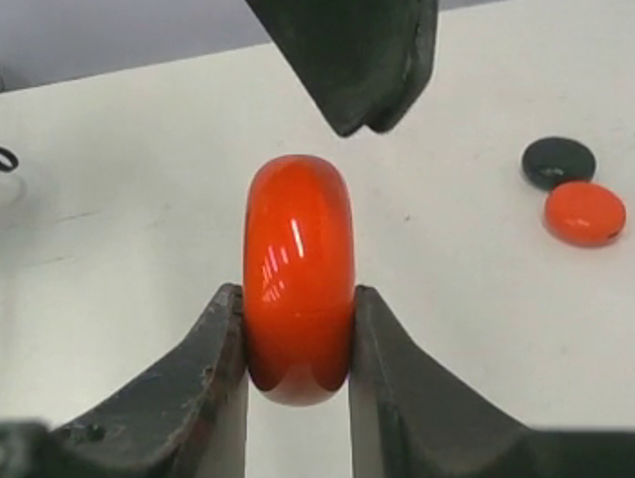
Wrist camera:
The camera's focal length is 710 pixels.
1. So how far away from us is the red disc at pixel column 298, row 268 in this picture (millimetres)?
120 millimetres.
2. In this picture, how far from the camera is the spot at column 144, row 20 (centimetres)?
71.5 centimetres.
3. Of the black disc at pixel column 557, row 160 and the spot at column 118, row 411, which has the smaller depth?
The spot at column 118, row 411.
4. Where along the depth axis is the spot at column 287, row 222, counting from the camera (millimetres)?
124 millimetres.
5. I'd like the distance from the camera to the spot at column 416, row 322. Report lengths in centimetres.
40.1 centimetres.
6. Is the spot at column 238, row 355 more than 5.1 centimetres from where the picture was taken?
Yep.
